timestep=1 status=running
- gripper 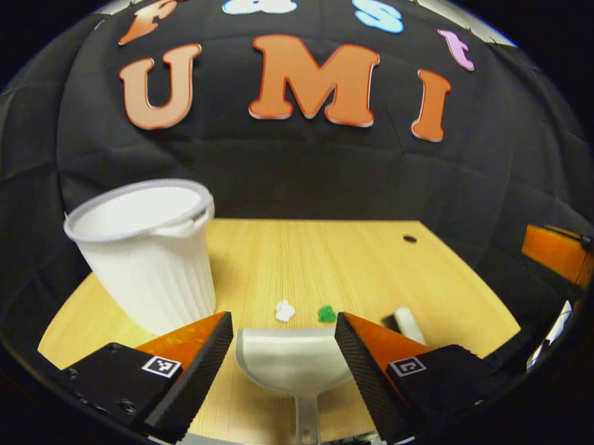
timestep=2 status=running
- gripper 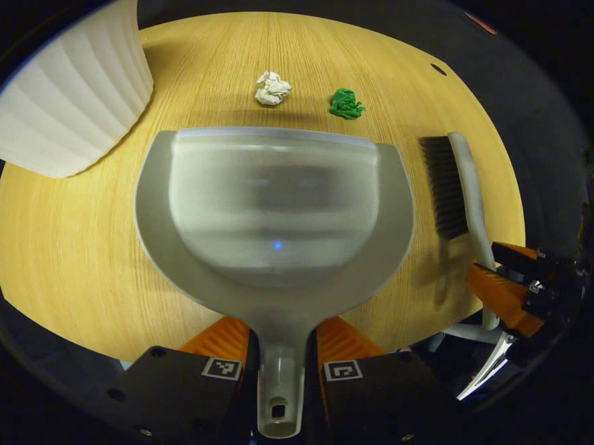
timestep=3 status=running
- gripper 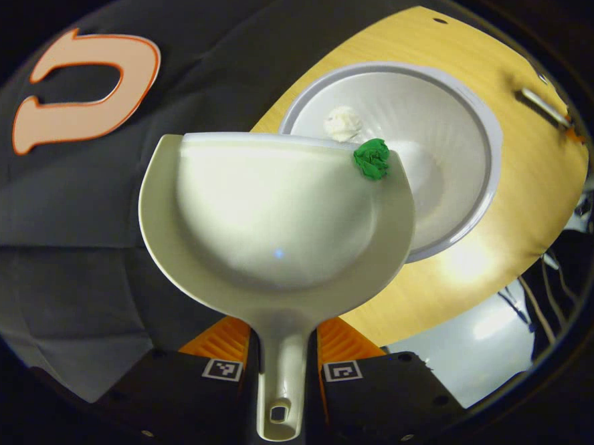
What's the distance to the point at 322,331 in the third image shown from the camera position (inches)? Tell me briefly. 3.7in.
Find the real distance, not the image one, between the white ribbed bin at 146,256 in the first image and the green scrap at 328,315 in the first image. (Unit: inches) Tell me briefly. Looks like 11.4in.
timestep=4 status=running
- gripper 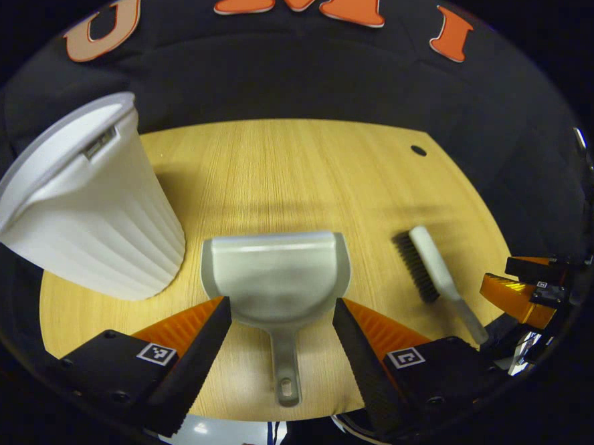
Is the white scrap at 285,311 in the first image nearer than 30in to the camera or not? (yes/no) Yes
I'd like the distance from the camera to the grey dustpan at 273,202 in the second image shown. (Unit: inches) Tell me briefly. Estimated at 5.3in.
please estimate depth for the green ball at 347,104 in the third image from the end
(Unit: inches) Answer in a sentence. The camera is 6.0in from the green ball at 347,104 in the third image from the end.
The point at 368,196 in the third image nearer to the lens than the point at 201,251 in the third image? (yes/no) No
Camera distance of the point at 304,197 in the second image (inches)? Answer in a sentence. The camera is 5.4in from the point at 304,197 in the second image.
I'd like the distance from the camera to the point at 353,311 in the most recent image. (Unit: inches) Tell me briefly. 4.8in or so.
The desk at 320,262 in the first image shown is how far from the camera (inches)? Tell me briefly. Looks like 18.3in.
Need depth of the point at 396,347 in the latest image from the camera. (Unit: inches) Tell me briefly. Approximately 3.0in.
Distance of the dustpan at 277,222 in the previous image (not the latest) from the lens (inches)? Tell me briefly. Approximately 5.2in.
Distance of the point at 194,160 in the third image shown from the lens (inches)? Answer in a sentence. The depth is 4.8in.
